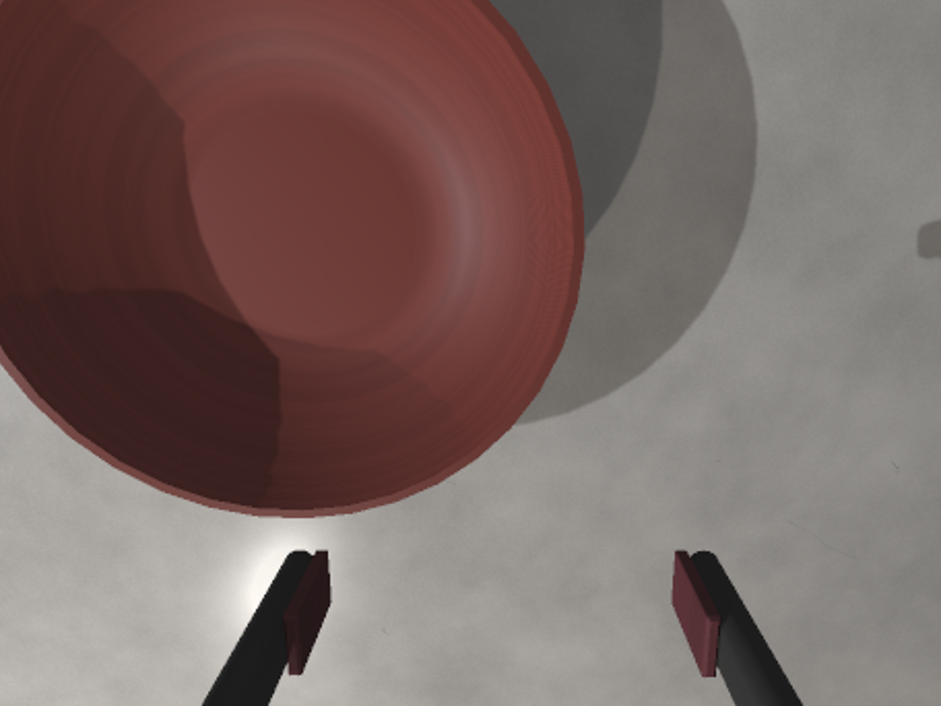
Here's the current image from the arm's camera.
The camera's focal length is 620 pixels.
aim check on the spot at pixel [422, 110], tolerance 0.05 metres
no
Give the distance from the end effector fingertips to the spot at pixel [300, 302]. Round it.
The gap is 0.13 metres.
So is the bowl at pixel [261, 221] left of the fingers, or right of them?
The bowl? left.
